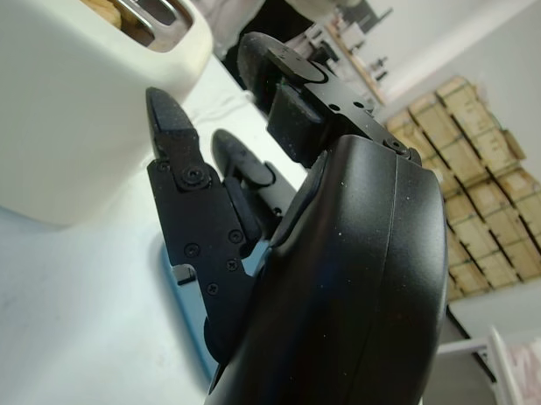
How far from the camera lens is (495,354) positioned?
1157mm

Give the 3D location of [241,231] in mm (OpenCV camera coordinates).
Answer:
(-8, 8, 75)

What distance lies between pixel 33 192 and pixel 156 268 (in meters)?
0.107

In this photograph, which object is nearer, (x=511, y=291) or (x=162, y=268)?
(x=162, y=268)

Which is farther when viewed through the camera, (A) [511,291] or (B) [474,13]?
(A) [511,291]

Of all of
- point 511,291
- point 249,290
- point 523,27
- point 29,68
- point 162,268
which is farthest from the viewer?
point 511,291

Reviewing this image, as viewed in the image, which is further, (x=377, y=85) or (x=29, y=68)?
(x=377, y=85)

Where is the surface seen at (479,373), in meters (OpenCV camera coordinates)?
(2.218, 1.823, 2.844)

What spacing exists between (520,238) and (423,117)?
4.737 ft

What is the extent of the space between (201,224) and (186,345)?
187 millimetres

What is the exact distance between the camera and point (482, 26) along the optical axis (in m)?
2.195

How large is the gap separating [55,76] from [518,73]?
3153mm

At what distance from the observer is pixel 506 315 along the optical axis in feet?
9.350

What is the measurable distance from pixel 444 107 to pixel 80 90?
9.484 feet

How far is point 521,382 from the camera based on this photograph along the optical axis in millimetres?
1063

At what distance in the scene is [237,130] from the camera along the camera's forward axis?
0.447m

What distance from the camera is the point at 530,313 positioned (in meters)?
2.714

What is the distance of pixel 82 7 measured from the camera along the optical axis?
0.098m

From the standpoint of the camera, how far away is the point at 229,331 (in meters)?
0.063

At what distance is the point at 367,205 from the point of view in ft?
0.199

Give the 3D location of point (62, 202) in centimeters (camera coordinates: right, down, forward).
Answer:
(-13.5, 0.0, 16.6)

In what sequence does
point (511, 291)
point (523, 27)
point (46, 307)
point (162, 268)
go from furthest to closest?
point (511, 291) → point (523, 27) → point (162, 268) → point (46, 307)

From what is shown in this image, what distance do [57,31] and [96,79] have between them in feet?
0.066
